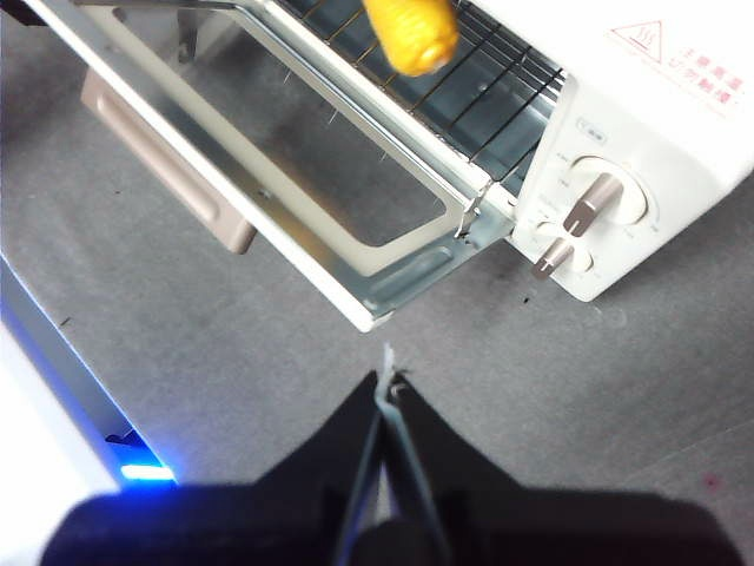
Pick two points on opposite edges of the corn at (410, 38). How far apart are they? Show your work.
True span ≈ 4.2 cm
Edge pixels: (377, 38), (458, 38)
Span in the image = 458 - 377 = 81 px
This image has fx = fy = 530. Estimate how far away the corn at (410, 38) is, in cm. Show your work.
Depth = focal length · true span / span in the image = 530 · 4.2 / 81 = 27.5 cm
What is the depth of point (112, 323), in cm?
38.0
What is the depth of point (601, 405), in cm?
34.7
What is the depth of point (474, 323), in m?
0.365
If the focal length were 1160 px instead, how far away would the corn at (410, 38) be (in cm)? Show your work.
Depth = focal length · true span / span in the image = 1160 · 4.2 / 81 = 60.1 cm
